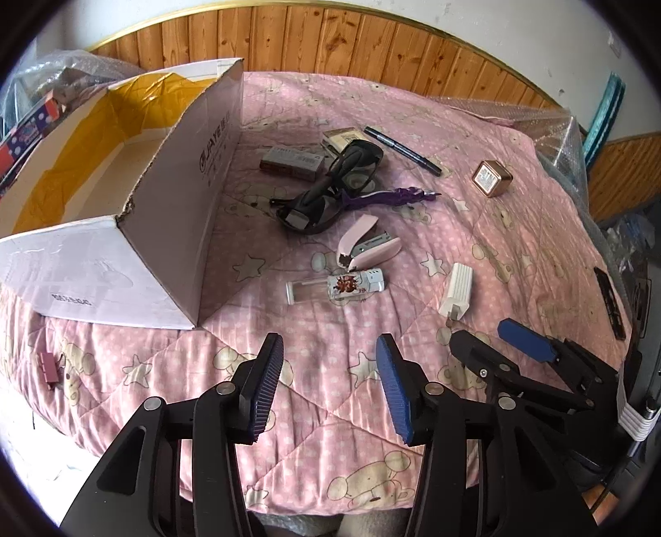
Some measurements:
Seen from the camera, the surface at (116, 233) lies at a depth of 7.7 cm.
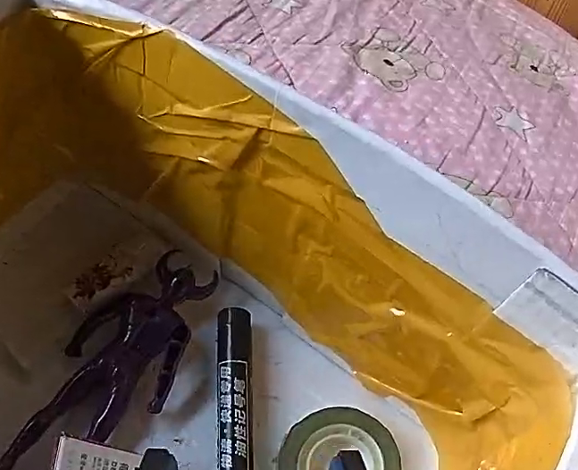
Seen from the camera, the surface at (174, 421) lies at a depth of 20.5 cm.
